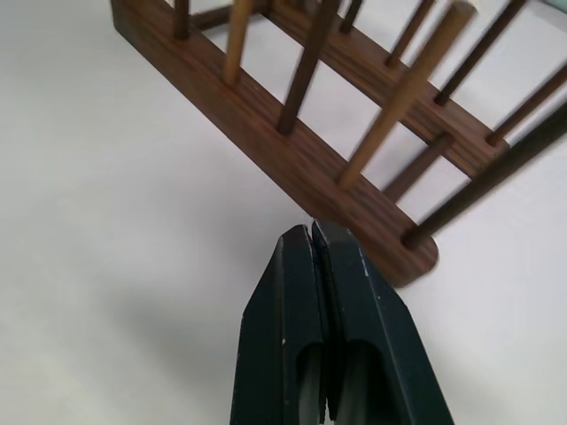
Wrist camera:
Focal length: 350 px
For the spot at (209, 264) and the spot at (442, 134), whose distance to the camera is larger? The spot at (442, 134).
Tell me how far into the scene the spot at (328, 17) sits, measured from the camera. 12.0 cm.
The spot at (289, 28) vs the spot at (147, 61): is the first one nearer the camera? No.
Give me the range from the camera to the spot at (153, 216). 14.6 cm.
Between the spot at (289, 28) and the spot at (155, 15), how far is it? 9.6 cm.
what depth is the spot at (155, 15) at 18.3 cm.
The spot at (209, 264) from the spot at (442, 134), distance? 16.5 cm.
